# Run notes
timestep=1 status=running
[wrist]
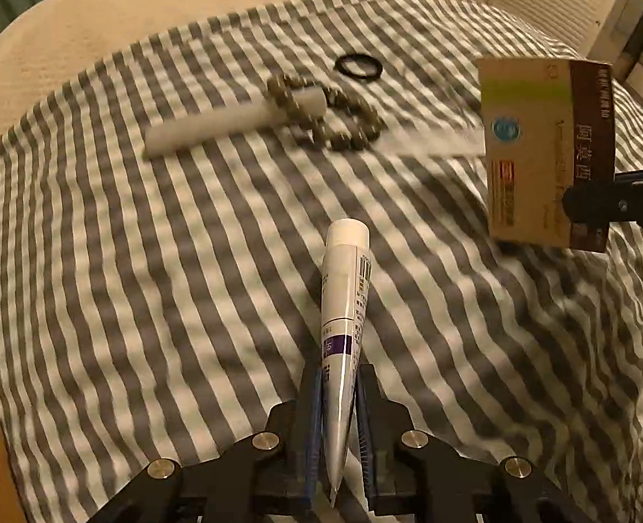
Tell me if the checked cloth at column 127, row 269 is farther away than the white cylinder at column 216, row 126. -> no
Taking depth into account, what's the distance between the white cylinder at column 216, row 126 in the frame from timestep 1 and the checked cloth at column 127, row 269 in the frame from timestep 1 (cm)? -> Approximately 10.0 cm.
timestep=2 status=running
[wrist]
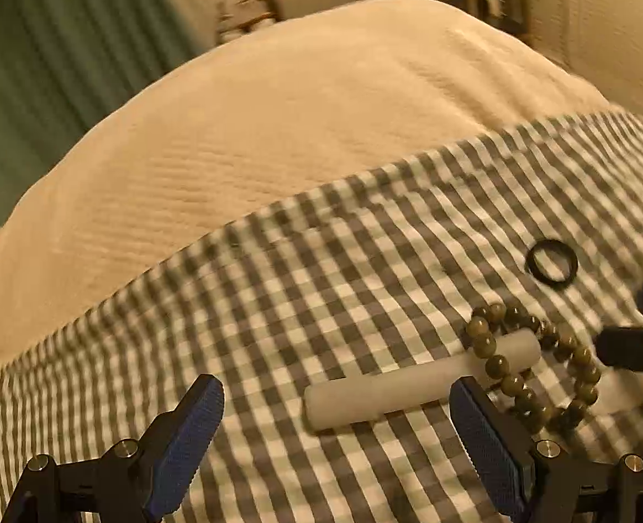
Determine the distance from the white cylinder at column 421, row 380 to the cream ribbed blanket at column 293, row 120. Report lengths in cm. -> roughly 22.9 cm
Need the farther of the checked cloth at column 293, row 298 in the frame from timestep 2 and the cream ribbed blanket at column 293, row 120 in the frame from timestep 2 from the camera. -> The cream ribbed blanket sits farther back.
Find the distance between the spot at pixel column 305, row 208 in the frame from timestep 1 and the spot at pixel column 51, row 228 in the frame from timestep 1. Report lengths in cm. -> I get 16.8 cm.
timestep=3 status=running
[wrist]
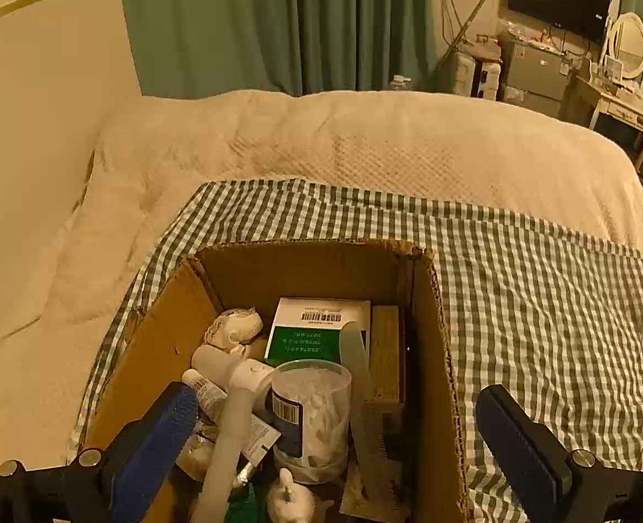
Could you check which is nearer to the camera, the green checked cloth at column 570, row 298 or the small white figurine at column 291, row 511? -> The small white figurine is closer to the camera.
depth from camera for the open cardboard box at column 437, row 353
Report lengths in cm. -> It's 20.1 cm away.
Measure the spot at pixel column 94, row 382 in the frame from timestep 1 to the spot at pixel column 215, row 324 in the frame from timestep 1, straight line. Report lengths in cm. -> I get 7.2 cm.
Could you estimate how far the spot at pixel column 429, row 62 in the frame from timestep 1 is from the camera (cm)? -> I'd estimate 23.9 cm.
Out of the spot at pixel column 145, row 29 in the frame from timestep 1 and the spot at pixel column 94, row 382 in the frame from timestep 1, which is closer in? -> The spot at pixel column 94, row 382 in the frame from timestep 1 is closer.
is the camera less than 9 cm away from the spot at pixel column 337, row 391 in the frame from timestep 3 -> no
